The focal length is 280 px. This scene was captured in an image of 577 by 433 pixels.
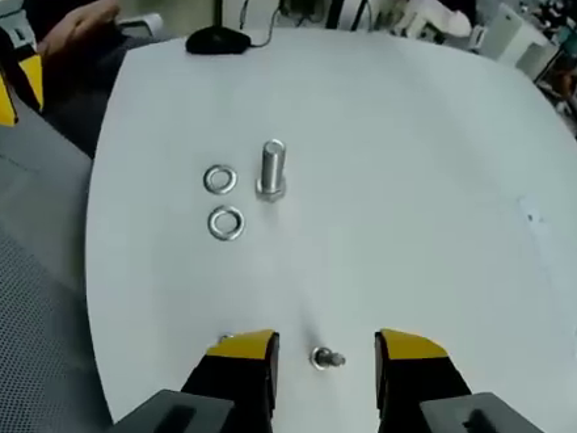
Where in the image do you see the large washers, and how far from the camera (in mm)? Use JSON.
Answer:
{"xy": [226, 225], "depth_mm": 267}

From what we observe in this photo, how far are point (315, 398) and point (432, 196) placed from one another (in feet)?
0.869

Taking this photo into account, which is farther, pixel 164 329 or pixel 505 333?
pixel 505 333

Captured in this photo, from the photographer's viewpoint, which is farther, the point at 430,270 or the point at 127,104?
the point at 127,104

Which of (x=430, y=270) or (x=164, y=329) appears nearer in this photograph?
(x=164, y=329)

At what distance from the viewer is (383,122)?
0.360 m

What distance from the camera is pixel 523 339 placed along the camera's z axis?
0.762ft

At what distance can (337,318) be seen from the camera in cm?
23.8

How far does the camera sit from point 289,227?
274 millimetres

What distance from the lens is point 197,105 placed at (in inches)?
13.28

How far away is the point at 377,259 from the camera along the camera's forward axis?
267 millimetres

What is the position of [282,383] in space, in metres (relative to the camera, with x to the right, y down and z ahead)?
(-0.008, 0.143, 0.207)

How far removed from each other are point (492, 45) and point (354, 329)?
3720 millimetres

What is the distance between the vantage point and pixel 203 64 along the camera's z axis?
0.382 m

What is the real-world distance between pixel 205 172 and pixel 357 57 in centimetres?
35.8

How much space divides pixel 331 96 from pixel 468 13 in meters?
2.231

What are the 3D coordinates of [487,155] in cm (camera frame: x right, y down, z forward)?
(32.7, -10.1, 36.6)

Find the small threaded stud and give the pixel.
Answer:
(327, 357)

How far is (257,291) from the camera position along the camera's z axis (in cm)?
24.2
